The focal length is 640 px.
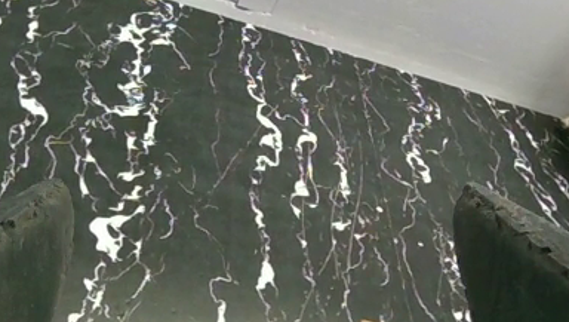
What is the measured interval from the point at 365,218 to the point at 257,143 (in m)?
0.123

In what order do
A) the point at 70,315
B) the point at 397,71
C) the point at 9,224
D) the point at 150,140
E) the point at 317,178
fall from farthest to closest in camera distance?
the point at 397,71
the point at 317,178
the point at 150,140
the point at 70,315
the point at 9,224

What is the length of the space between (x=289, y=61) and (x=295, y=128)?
0.379 ft

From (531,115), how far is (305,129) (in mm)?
380

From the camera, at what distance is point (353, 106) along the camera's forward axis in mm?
718

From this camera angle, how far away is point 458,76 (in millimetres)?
853

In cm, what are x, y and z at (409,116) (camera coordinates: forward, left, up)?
(74.8, -14.5, 5.3)

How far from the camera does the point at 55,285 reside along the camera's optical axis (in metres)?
0.140

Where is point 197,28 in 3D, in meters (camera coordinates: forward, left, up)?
(0.709, 0.097, 0.148)

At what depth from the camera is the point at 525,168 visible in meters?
0.763

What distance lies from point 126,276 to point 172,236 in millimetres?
53

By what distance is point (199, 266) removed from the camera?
48.8 cm

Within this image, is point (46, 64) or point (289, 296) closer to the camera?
point (289, 296)

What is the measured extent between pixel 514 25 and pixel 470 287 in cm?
74.3

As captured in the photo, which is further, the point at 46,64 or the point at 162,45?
the point at 162,45

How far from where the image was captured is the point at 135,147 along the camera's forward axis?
1.792 feet

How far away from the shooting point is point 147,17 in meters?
0.687

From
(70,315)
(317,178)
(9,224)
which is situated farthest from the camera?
(317,178)

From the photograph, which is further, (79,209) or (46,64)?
(46,64)

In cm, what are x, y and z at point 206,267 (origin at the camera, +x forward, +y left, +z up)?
(49.2, 5.9, -8.0)

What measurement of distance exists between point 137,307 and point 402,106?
16.80 inches

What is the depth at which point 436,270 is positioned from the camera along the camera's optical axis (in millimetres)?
585

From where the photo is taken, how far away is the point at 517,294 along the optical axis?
0.375ft
